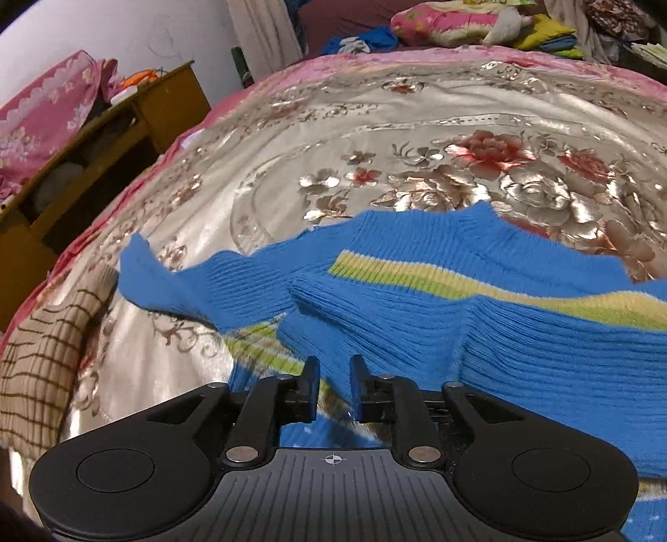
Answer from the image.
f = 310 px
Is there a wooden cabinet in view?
Yes.

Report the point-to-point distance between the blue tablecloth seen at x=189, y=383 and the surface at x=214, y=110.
I can't spot any blue tablecloth.

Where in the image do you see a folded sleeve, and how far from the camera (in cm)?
x=417, y=317, 18.7 cm

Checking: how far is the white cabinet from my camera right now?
This photo doesn't show any white cabinet.

